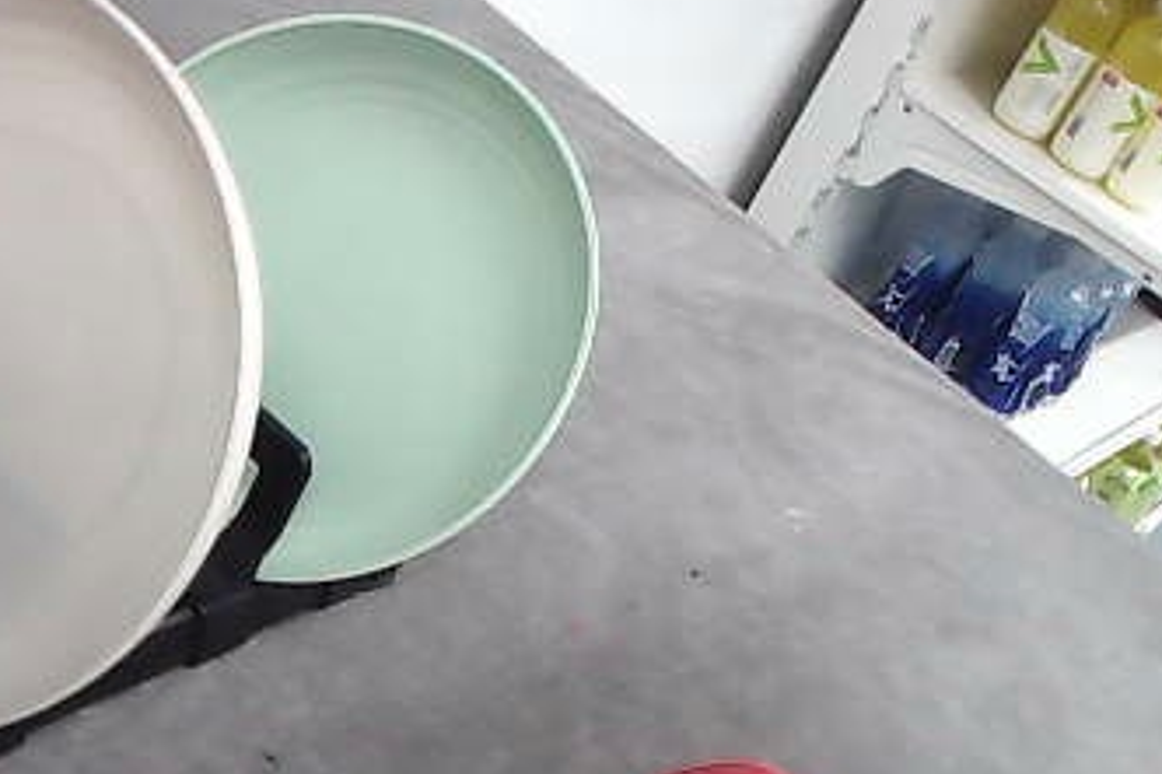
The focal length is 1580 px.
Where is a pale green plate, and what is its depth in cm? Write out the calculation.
Position in the image: (411, 190)
Opposite edges: (372, 19), (447, 535)
Size in pixels = sqrt((447 - 372)**2 + (535 - 19)**2) = 521 px
Actual size ~ 18.8 cm
Depth = focal length * actual size / size in pixels = 1580 * 18.8 / 521 = 57.0 cm
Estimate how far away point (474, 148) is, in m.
0.56
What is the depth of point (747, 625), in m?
0.70
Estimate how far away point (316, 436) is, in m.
0.57
